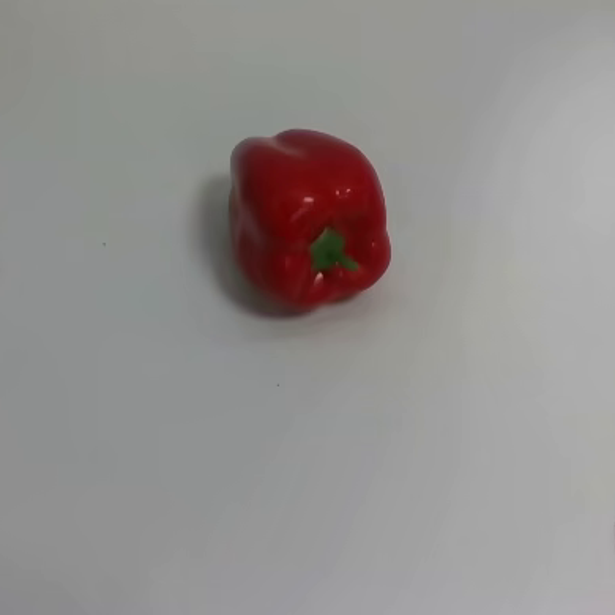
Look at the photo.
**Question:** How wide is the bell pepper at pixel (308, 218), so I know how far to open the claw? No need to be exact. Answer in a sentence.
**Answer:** A gripper closing on the bell pepper at pixel (308, 218) needs an opening of about 7cm.

